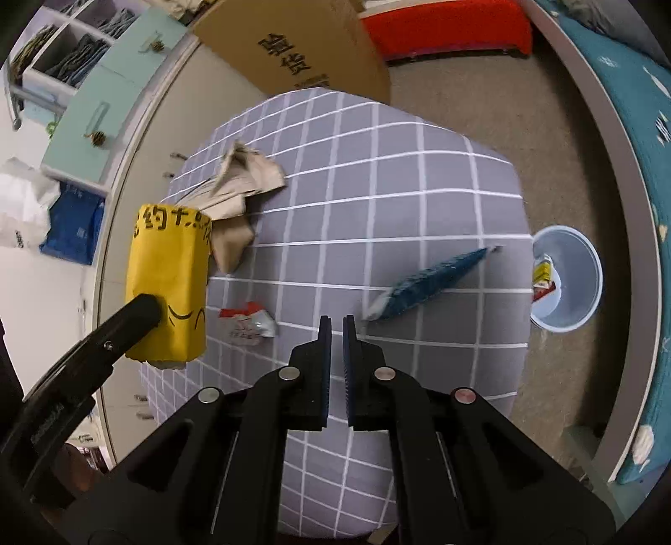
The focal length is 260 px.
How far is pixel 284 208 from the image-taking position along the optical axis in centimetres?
22.9

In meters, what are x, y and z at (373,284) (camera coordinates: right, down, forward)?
(0.025, 0.017, 0.174)

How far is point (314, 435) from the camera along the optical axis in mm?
170

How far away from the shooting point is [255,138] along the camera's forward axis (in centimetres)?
28.1

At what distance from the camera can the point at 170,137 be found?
0.624 metres

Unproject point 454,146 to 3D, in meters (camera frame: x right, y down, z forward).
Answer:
(0.087, -0.083, 0.165)

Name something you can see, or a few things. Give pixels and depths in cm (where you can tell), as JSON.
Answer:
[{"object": "pale blue bin", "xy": [564, 279]}, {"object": "red-and-white wrapper", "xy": [248, 323], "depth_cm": 21.7}, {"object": "blue wrapper", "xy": [428, 283], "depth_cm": 14.3}]

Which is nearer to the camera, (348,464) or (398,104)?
(348,464)

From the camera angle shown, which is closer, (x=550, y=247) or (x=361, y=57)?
(x=550, y=247)

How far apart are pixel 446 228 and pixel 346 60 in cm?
91.7

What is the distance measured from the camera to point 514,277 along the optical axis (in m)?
0.129

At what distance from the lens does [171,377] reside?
286 millimetres

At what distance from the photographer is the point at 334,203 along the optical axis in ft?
0.667

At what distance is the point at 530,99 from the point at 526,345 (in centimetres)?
117.6

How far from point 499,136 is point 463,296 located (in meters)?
0.970

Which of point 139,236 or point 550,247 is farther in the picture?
point 550,247

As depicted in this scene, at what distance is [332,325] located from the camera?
18.3cm

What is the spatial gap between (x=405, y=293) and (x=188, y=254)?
0.126 metres
